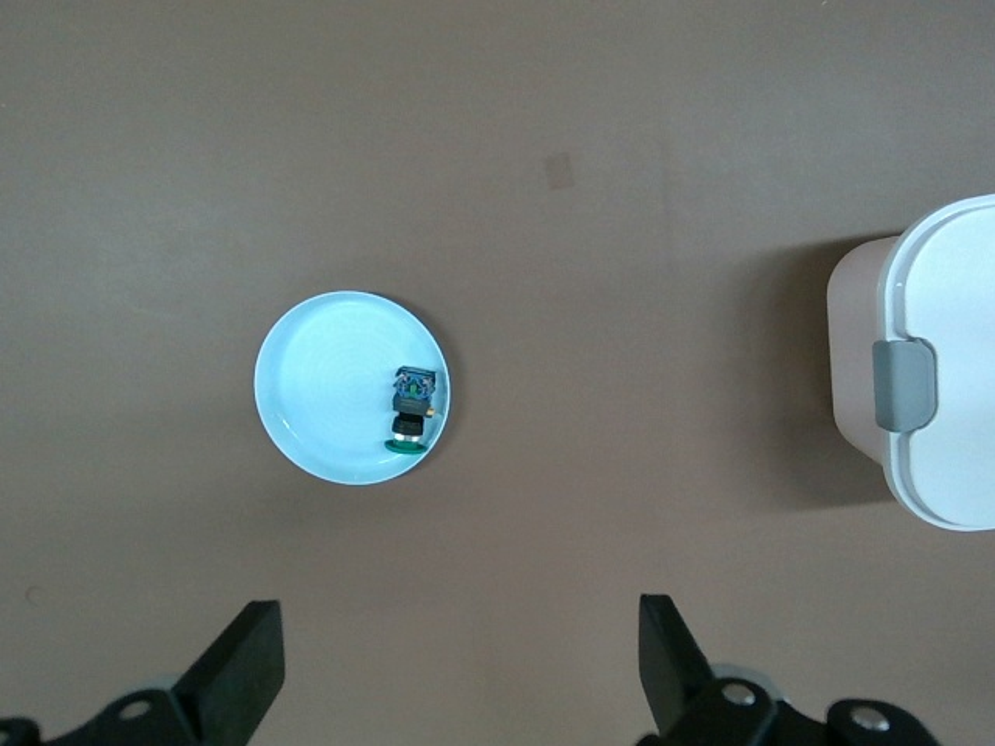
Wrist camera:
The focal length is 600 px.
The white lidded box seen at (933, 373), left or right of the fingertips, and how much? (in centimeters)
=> Should be 30.3 centimeters to the right.
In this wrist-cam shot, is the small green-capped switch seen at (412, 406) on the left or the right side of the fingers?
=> For the small green-capped switch seen at (412, 406), it's left.
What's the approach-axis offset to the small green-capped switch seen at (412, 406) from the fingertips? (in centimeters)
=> 38.7 centimeters forward.
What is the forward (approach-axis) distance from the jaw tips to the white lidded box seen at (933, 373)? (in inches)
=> Around 9.8 inches forward.
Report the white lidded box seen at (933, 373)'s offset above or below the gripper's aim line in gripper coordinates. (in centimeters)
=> For the arm to point straight at the white lidded box seen at (933, 373), its up/down shift in the gripper's frame is 4.5 centimeters up.
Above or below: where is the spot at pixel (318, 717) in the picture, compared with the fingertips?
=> In the picture, the spot at pixel (318, 717) is below the fingertips.
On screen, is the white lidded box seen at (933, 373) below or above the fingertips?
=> The white lidded box seen at (933, 373) appears above the fingertips in the image.
